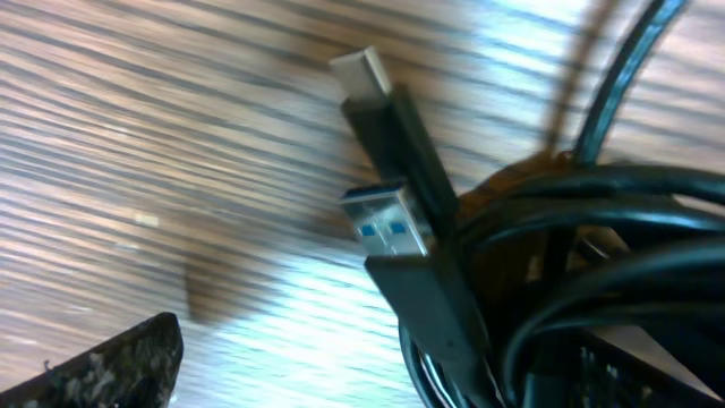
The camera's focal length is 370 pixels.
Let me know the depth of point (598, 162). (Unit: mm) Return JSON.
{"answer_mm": 82}
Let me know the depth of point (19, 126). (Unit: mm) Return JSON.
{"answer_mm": 88}
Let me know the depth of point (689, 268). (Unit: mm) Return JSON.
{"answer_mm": 71}
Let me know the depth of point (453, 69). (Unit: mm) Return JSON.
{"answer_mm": 78}
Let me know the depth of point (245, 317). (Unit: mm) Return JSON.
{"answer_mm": 100}
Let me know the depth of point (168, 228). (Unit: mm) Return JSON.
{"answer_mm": 94}
